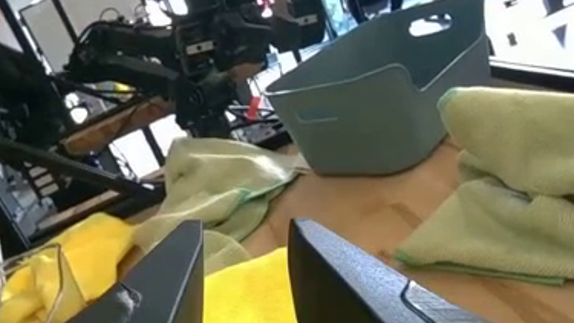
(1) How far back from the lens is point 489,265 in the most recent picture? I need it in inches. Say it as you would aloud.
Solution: fourteen inches
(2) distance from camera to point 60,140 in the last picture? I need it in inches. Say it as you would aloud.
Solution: seventy-seven inches
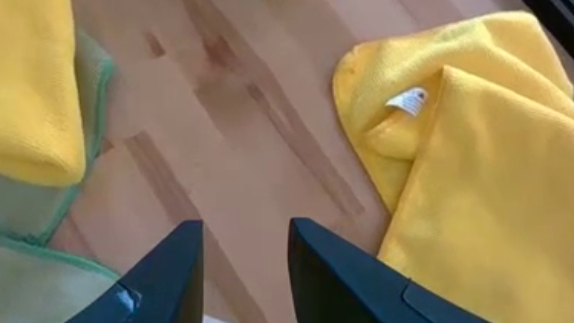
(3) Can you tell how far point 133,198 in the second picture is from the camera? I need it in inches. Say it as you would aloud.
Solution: thirteen inches
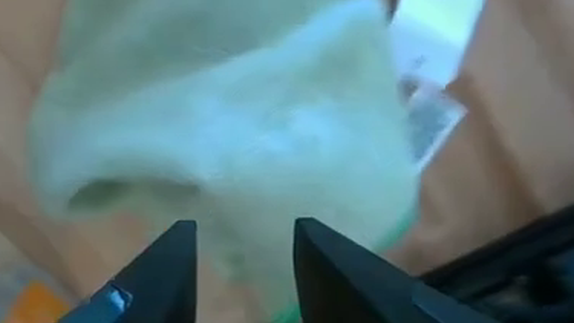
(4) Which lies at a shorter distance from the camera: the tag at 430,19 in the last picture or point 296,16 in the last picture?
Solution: point 296,16 in the last picture
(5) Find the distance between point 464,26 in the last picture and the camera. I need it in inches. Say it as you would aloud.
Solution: nine inches
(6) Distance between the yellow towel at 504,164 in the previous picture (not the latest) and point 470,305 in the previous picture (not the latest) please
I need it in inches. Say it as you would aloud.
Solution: four inches
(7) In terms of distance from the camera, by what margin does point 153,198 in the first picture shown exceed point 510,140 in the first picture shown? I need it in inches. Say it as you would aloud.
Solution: sixteen inches
